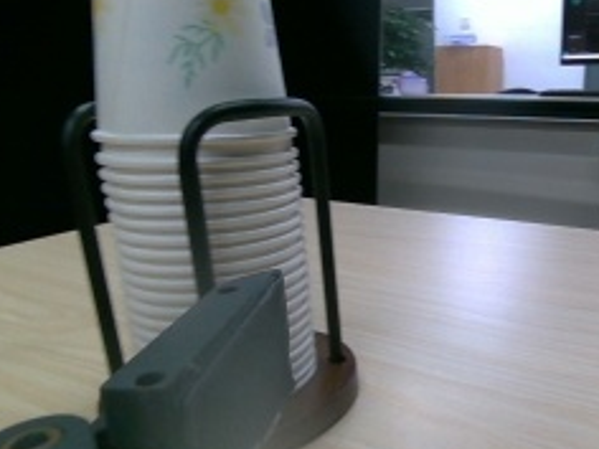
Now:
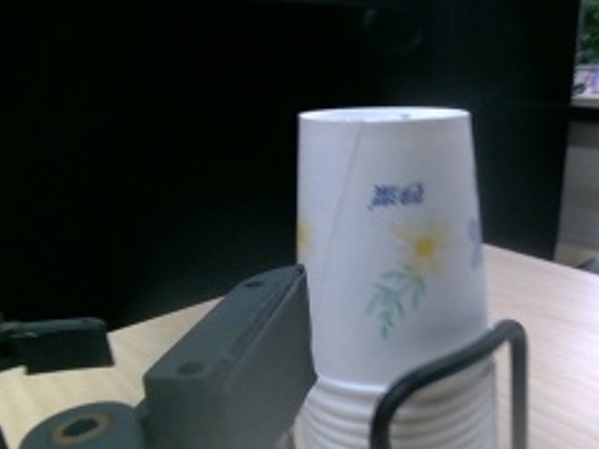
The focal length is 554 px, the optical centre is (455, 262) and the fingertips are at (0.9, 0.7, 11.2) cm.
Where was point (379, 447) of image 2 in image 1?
[187, 172]
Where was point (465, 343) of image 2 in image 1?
[264, 97]
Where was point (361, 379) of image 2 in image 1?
[164, 129]
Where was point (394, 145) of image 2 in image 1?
out of view
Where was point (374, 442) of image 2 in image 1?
[182, 170]
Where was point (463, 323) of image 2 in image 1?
[261, 89]
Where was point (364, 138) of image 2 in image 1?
out of view
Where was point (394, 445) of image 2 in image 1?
[202, 179]
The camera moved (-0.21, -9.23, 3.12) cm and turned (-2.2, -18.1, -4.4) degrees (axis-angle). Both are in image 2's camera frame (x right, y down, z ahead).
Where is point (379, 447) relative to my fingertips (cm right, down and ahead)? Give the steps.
Same point in image 1: (187, 172)
Lens distortion: small
Without the rotation = (187, 172) rotated by (2.2, 18.1, 4.4) degrees = (386, 147)
Parallax in y = 147 − 447 = -300 px
Pixels from centre = 147 − 262 = -115 px
Depth = (focal length × move down − pixels from centre × move ahead) ÷ parallax = (554 × (-9.23) − (-115) × 3.12) ÷ (-300) = (-5113.42 − (-358.8)) ÷ (-300) = -4754.62 ÷ (-300) = 15.8 cm
Right of the camera = (x − centre x) × depth ÷ focal length = (379 − 455) × 15.8 ÷ 554 = -2.2 cm
Down from the camera = (y − centre y) × depth ÷ focal length = (447 − 262) × 15.8 ÷ 554 = 5.3 cm
From the fingertips = (right, down, depth) − fingertips = (-2.2, 5.3, 15.8) − (0.9, 0.7, 11.2) = (-3.1, 4.6, 4.6) cm
Would closing now pinch that exact spot? no
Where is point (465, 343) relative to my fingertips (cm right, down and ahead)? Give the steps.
Same point in image 1: (264, 97)
Lens distortion: small
Without the rotation = (264, 97) rotated by (2.2, 18.1, 4.4) degrees = (458, 76)
Parallax in y = 76 − 343 = -267 px
Pixels from centre = 76 − 262 = -186 px
Depth = (focal length × move down − pixels from centre × move ahead) ÷ parallax = (554 × (-9.23) − (-186) × 3.12) ÷ (-267) = (-5113.42 − (-580.32)) ÷ (-267) = -4533.1 ÷ (-267) = 17.0 cm
Right of the camera = (x − centre x) × depth ÷ focal length = (465 − 455) × 17.0 ÷ 554 = 0.3 cm
Down from the camera = (y − centre y) × depth ÷ focal length = (343 − 262) × 17.0 ÷ 554 = 2.5 cm
From the fingertips = (right, down, depth) − fingertips = (0.3, 2.5, 17.0) − (0.9, 0.7, 11.2) = (-0.6, 1.8, 5.8) cm
Would closing now pinch that exact spot? no
